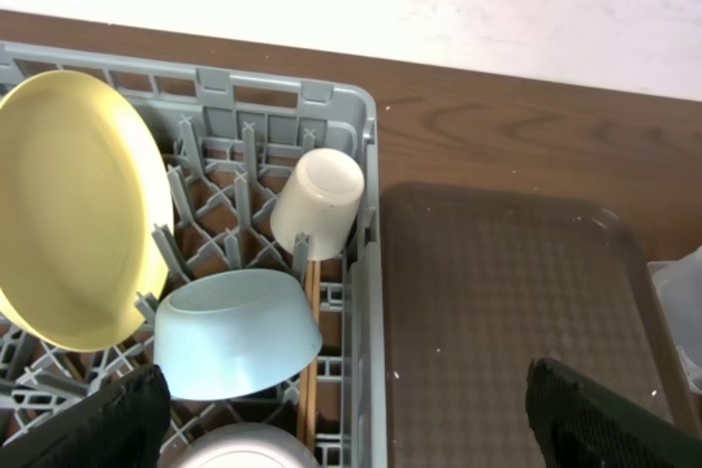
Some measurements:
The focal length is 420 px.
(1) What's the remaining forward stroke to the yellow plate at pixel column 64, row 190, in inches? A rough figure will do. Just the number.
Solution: 8
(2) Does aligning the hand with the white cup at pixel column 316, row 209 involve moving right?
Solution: No.
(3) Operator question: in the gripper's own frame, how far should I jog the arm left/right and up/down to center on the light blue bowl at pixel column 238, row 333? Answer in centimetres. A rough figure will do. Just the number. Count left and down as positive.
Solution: (+6, +9)
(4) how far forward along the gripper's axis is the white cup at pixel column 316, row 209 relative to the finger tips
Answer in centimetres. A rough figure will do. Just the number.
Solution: 24
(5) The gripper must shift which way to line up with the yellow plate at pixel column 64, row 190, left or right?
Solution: left
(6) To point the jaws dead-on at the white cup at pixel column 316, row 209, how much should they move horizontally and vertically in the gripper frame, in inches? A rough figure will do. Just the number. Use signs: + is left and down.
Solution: (+1, +2)
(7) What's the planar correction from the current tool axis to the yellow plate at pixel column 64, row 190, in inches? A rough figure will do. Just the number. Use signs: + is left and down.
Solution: (+7, +1)
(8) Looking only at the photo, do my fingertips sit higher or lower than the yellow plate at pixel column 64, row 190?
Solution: Lower.
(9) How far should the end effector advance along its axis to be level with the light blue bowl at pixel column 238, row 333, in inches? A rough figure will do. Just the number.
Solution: 5
